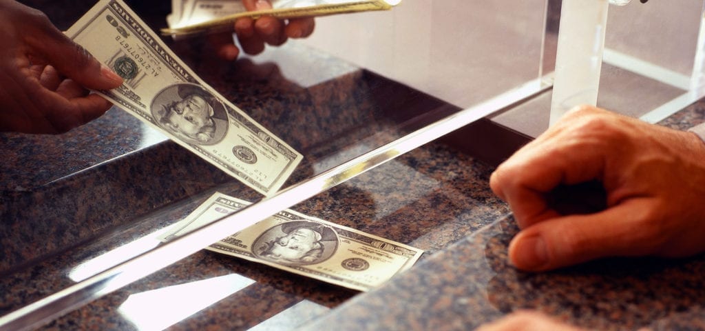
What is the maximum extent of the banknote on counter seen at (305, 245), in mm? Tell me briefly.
Around 146 millimetres, longest side.

